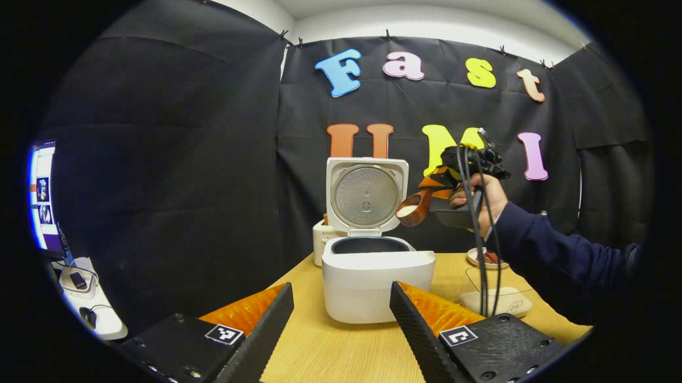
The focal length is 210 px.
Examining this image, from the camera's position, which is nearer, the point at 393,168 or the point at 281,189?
the point at 393,168

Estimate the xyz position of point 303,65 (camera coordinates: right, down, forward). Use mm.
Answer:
(-226, -825, 979)

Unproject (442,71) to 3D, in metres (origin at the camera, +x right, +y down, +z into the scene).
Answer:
(0.536, -0.747, 0.856)

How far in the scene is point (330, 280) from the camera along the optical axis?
32.8 cm

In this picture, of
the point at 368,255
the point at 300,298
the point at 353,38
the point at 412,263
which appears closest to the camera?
the point at 412,263

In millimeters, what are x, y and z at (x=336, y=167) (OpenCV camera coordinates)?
(-13, -72, 547)

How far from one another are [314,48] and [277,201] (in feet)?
3.41

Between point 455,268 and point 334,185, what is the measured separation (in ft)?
1.75

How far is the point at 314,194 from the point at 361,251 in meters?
0.49

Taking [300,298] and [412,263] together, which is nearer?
[412,263]

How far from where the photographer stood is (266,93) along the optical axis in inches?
34.57

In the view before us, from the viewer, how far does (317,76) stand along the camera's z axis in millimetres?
974

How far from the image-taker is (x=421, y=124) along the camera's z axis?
2.985ft

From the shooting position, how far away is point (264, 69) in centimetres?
84.0

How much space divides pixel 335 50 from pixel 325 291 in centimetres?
128.6

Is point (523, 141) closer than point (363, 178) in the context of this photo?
No

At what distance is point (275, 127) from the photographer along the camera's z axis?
3.143 feet

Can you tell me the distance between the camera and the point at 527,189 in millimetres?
746

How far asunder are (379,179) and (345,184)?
0.09 m

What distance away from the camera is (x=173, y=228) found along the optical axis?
1.777ft

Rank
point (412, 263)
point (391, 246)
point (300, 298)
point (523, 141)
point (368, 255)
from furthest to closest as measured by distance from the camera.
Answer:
point (523, 141) > point (391, 246) > point (300, 298) > point (368, 255) > point (412, 263)

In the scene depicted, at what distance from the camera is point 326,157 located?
3.179 feet

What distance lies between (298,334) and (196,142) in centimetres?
75.3
